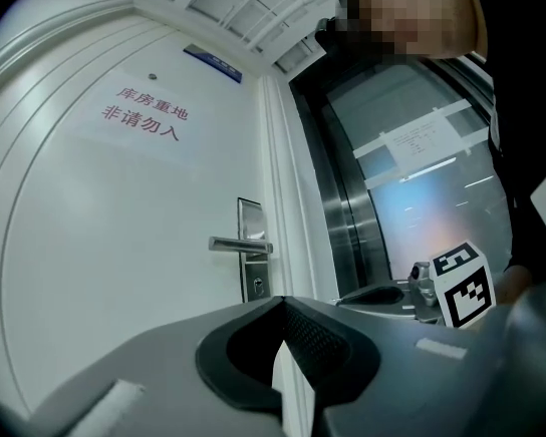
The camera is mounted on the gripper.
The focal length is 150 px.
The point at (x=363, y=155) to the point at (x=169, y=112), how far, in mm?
approx. 822 mm
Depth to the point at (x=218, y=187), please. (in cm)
approx. 33.6 cm
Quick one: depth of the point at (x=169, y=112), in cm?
approx. 29.2 cm
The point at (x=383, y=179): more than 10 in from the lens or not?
yes
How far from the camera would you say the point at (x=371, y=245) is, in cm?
approx. 56.9 cm
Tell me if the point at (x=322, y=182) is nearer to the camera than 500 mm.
no
